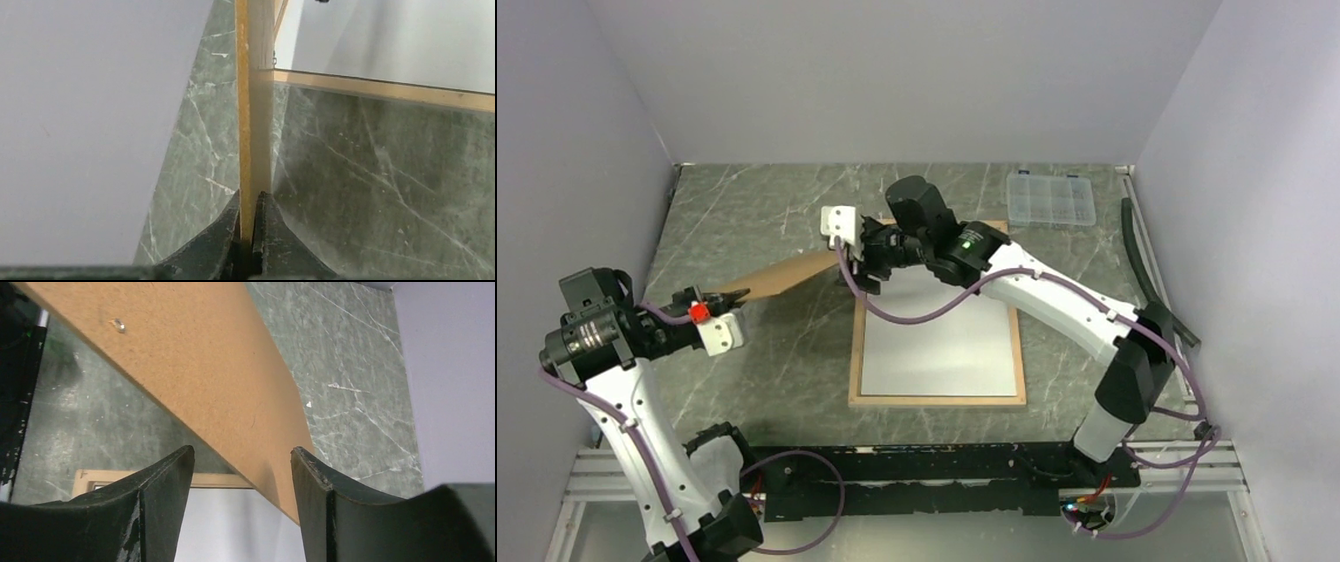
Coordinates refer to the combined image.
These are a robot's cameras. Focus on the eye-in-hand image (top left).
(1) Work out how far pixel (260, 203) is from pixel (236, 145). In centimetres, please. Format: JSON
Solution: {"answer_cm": 51}
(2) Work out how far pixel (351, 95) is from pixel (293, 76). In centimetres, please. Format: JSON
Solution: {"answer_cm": 10}
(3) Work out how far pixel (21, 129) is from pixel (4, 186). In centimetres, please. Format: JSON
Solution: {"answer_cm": 9}
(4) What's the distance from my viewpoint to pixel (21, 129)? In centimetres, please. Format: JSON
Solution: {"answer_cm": 60}
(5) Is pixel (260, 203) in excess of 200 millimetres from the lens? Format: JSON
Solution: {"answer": false}
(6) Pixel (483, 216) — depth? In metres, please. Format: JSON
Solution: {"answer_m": 0.35}
